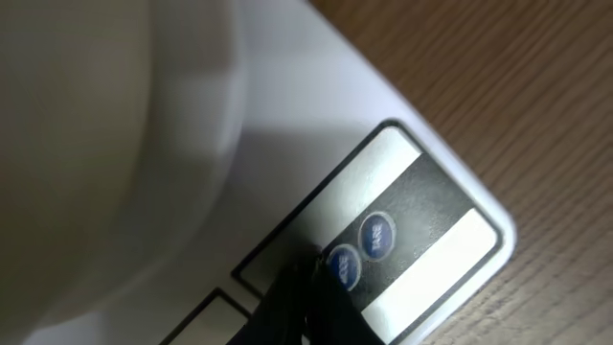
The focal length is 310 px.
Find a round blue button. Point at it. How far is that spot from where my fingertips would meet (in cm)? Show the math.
Where the fingertips would meet: pixel (305, 283), depth ≈ 9.5 cm
Round blue button: pixel (343, 260), depth ≈ 9.6 cm
Ahead = object depth - fingertip depth = 9.6 - 9.5 = 0.1 cm
Right of the fingertips ≈ 1.2 cm
Down from the fingertips ≈ -0.7 cm
Total distance = √(ahead² + right² + down²) = √(0.1² + 1.2² + (-0.7)²) = 1.4 cm
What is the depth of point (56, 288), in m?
0.10
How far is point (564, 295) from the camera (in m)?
0.11
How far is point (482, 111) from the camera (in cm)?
11.0
